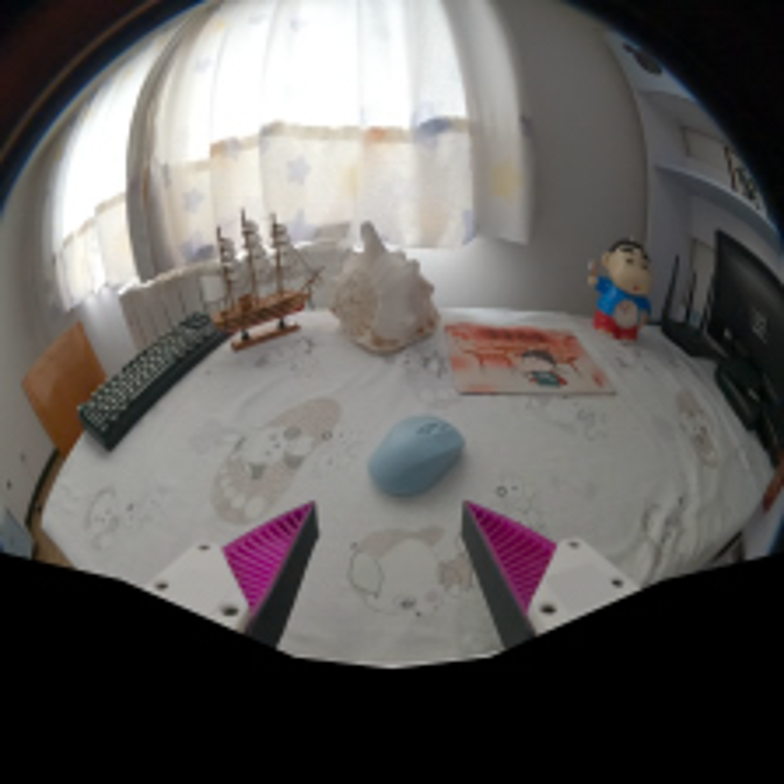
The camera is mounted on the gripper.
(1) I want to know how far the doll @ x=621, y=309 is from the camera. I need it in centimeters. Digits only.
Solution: 47.4
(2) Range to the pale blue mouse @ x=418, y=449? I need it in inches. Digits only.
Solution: 10.6
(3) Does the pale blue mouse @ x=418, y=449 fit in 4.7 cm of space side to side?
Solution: No
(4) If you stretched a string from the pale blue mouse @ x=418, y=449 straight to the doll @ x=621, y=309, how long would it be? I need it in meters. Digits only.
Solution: 0.533
